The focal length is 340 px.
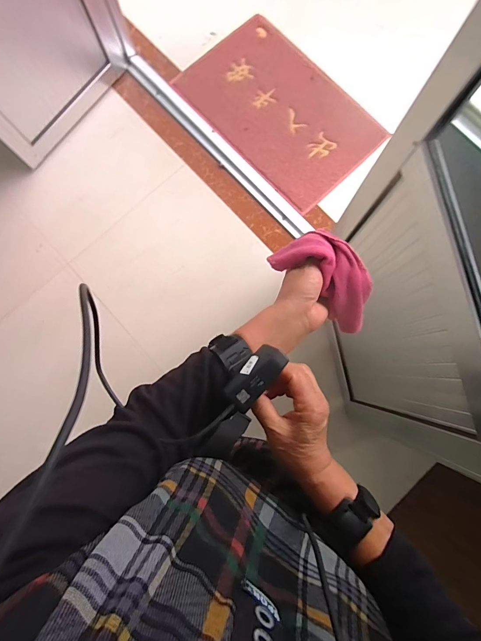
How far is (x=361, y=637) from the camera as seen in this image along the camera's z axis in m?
0.256

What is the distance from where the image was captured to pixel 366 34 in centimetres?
171.9

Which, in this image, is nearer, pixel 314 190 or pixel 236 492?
pixel 236 492

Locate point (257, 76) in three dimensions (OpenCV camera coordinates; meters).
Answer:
(0.075, -1.083, 1.525)

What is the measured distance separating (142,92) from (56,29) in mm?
369

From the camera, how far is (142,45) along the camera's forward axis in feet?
4.934

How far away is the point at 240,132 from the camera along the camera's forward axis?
1474 mm

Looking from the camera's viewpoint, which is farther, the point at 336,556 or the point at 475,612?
the point at 475,612

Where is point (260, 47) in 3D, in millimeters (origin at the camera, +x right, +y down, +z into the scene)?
(87, -1227, 1541)

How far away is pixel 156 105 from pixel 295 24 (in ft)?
2.907

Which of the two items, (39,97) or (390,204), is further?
(39,97)

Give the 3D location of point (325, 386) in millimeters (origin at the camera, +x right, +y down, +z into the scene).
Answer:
(332, 258, 1342)

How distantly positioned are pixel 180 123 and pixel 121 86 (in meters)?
0.314

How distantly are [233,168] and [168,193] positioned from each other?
29.7 centimetres

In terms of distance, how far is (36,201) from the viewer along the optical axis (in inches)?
57.90

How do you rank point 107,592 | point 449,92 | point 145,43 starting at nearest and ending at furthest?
point 107,592, point 449,92, point 145,43

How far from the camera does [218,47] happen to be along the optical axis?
61.24 inches

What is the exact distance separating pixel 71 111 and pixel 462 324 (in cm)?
163.4

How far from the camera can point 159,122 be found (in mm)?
1505

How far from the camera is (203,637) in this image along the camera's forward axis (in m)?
0.187

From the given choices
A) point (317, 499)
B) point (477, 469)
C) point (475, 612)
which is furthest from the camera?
point (477, 469)

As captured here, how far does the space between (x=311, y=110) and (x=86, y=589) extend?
1.735 meters

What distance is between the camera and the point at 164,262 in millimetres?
1378
